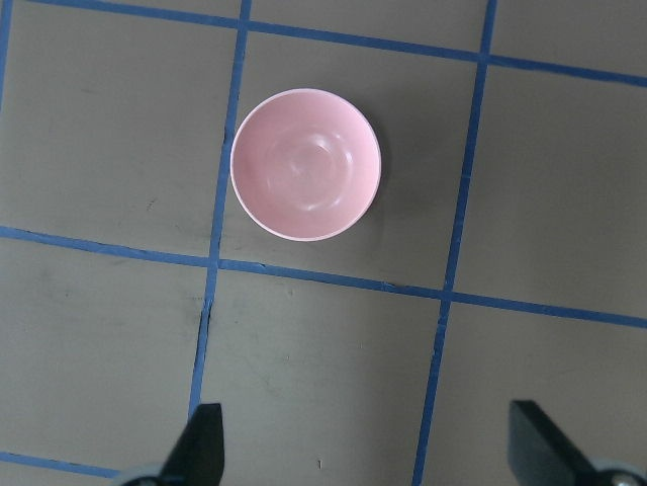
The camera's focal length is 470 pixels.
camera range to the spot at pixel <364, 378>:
48.2 cm
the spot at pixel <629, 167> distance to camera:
46.5 cm
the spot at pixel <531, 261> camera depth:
47.2 cm
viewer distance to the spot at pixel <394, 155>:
46.8 cm
